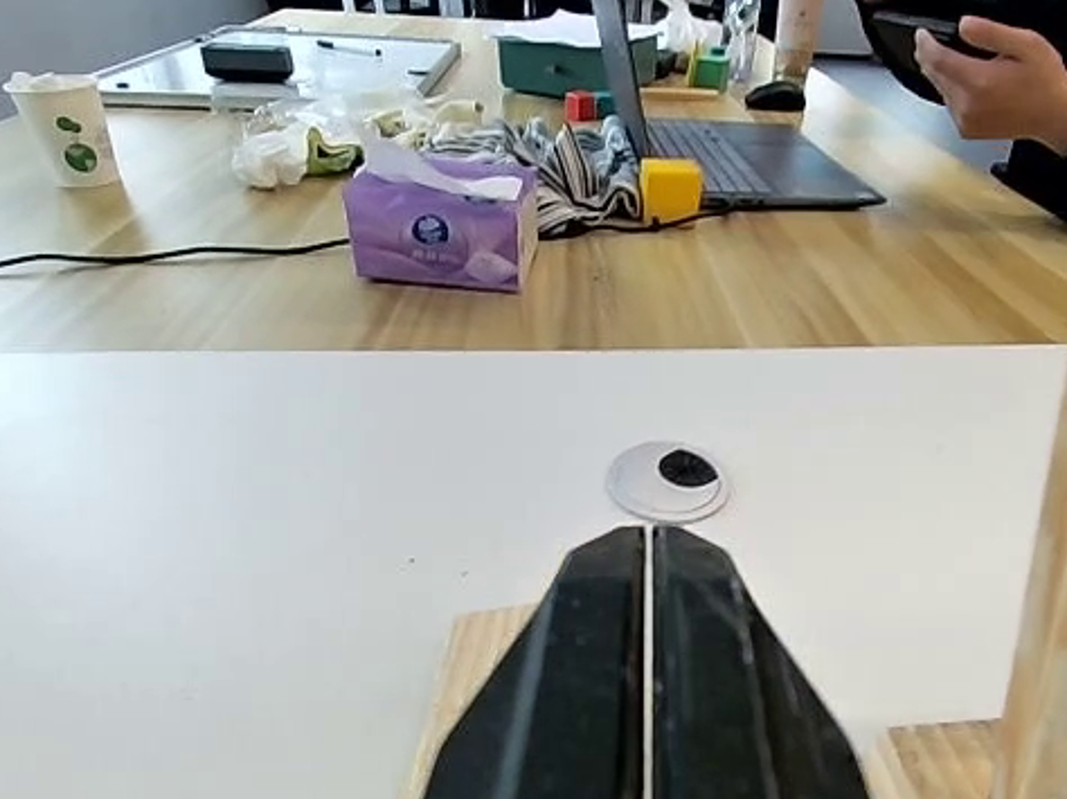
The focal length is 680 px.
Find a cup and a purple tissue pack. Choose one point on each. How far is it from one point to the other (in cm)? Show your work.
Cup: pixel (59, 104), depth ≈ 54.4 cm
Purple tissue pack: pixel (415, 232), depth ≈ 45.2 cm
Gap in the image plane ≈ 34.5 cm
Depth gap = 54.4 - 45.2 = 9.2 cm
Total distance = √(gap in the image plane² + depth gap²) = √(34.5² + 9.2²) = 35.7 cm
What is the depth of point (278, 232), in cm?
52.2
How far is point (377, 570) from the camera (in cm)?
26.2
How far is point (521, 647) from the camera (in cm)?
6.9
